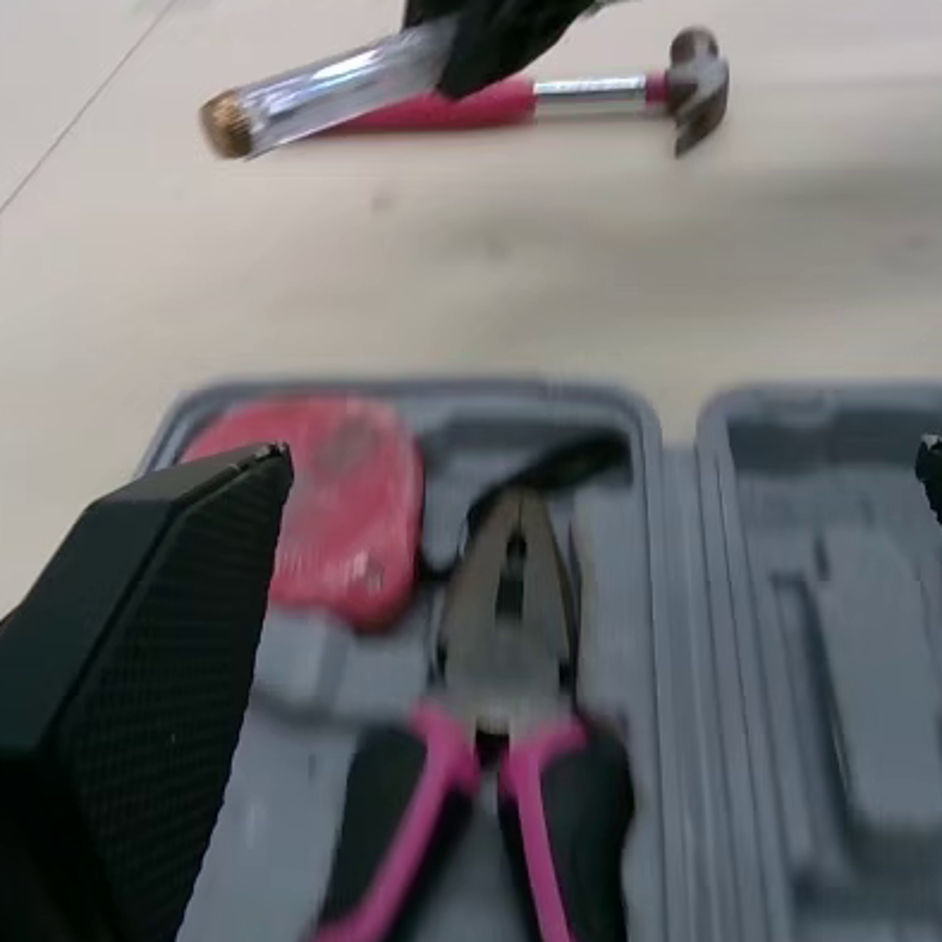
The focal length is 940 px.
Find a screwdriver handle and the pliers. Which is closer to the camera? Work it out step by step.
Screwdriver handle: at (567, 785), depth ≈ 15.4 cm
Pliers: at (503, 665), depth ≈ 18.3 cm
Comparison: 15.4 < 18.3
Answer: screwdriver handle
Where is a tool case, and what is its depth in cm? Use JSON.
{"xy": [837, 814], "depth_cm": 16.6}
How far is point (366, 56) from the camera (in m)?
0.215
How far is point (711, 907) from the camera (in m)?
0.146
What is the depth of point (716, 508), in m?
0.205
